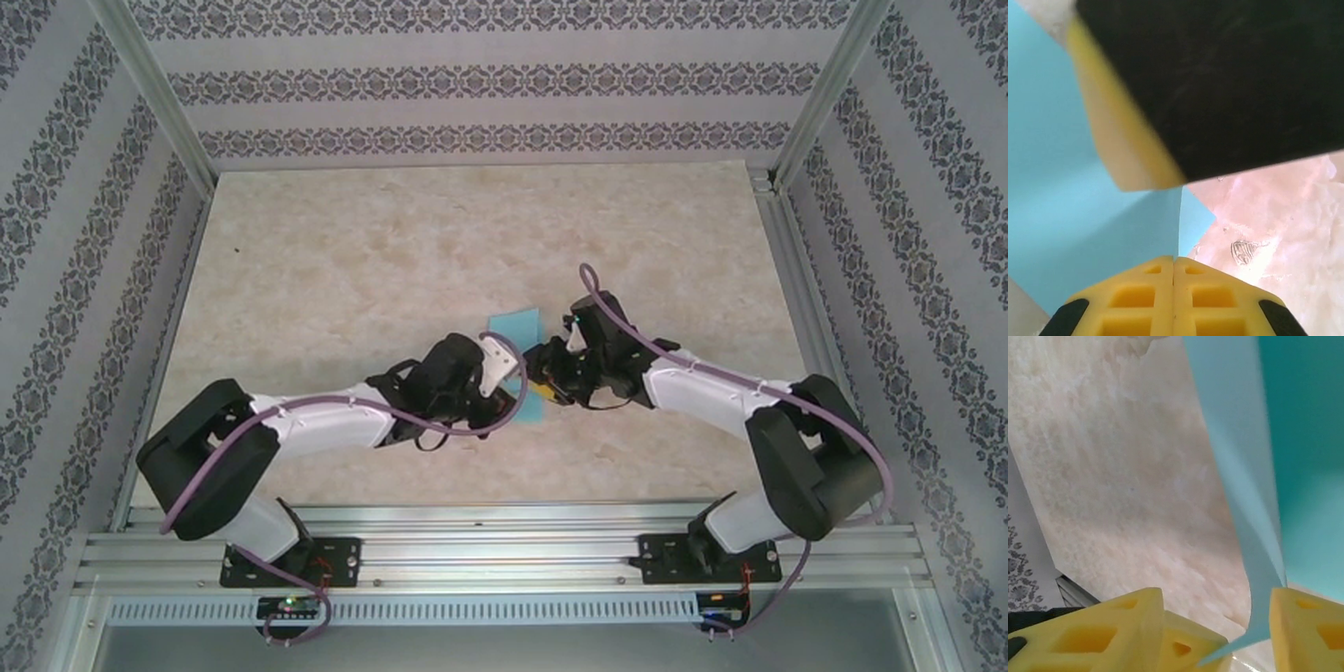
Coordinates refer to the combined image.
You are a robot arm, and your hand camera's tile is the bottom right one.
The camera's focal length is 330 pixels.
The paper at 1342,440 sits 7.4 centimetres from the gripper's fingertips.
